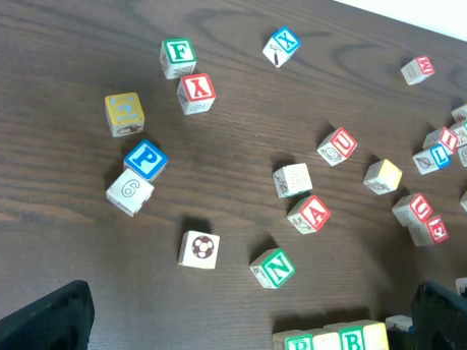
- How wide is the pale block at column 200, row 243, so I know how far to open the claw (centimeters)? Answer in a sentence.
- The width of the pale block at column 200, row 243 is 3.3 cm.
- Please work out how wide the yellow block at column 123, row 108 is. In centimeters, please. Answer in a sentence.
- The width of the yellow block at column 123, row 108 is 3.0 cm.
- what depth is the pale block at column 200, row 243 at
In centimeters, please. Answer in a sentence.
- The distance between the lens and the pale block at column 200, row 243 is 30.5 cm.
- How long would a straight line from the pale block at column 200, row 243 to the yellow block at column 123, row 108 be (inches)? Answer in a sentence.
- The 3D distance between the pale block at column 200, row 243 and the yellow block at column 123, row 108 comes to 5.8 in.
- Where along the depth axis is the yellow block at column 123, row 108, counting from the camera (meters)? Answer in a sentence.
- From the viewpoint of this photo, the yellow block at column 123, row 108 is 0.311 m away.
